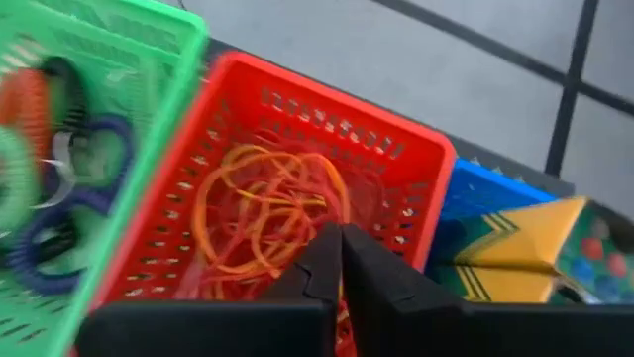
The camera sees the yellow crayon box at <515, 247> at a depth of 0.12 metres.
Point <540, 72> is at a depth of 1.36 metres.
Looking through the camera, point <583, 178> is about 1.27 metres away.
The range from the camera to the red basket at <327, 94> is 0.14 metres.
